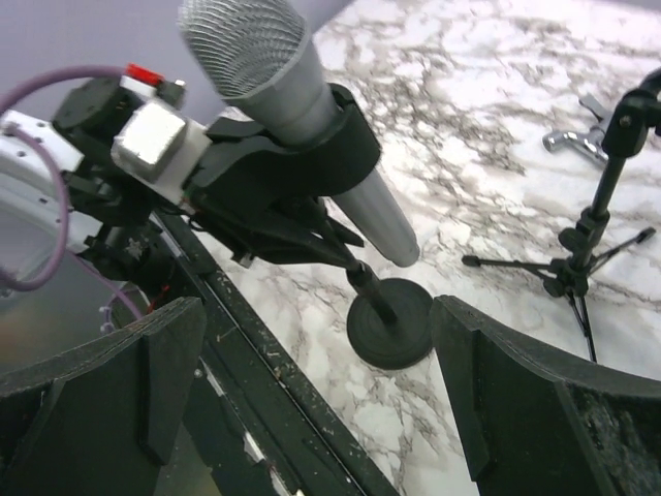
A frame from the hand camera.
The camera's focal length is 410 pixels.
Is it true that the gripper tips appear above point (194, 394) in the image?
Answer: yes
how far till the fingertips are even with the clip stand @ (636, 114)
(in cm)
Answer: 11.2 cm
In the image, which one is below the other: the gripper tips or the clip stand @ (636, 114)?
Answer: the gripper tips
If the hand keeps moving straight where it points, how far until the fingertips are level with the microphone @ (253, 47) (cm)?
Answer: 7.6 cm
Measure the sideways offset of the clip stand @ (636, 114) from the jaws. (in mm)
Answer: 170 mm right
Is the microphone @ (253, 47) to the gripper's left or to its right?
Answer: left
